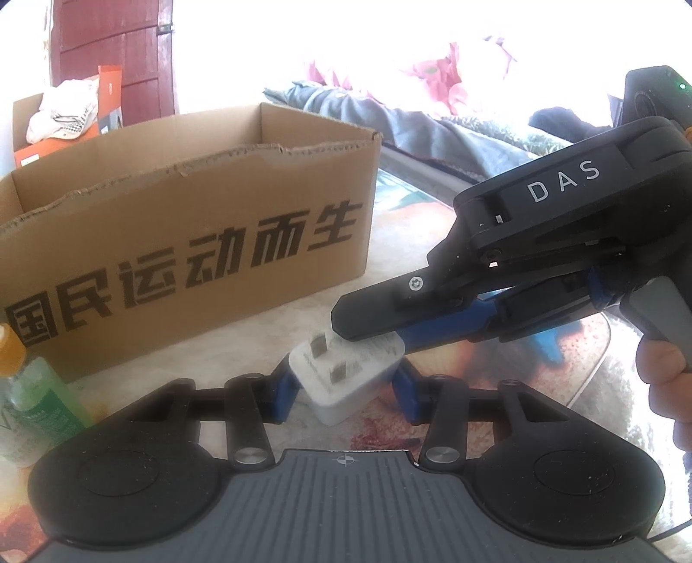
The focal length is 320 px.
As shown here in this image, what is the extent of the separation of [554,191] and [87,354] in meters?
0.23

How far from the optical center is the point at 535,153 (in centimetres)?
38.5

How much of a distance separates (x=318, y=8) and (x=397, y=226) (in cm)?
203.6

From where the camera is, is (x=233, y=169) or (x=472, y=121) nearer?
(x=233, y=169)

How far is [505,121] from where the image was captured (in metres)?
0.46

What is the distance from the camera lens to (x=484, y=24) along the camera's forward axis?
0.69 metres

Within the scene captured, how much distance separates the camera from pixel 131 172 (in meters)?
0.27

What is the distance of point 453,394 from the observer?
0.294ft

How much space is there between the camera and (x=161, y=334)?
0.561 feet

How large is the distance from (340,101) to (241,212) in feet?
2.26

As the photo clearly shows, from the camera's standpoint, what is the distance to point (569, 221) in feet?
0.21

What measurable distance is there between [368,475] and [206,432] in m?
0.11

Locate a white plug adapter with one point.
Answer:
(346, 381)

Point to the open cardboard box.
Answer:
(186,243)

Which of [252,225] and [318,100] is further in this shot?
[318,100]

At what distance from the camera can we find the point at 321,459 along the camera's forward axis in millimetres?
61

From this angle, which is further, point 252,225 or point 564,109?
point 564,109

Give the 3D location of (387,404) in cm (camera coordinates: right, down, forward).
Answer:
(2.2, 6.3, 16.4)

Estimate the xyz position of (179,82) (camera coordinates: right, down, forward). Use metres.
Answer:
(-0.959, -1.163, 1.407)
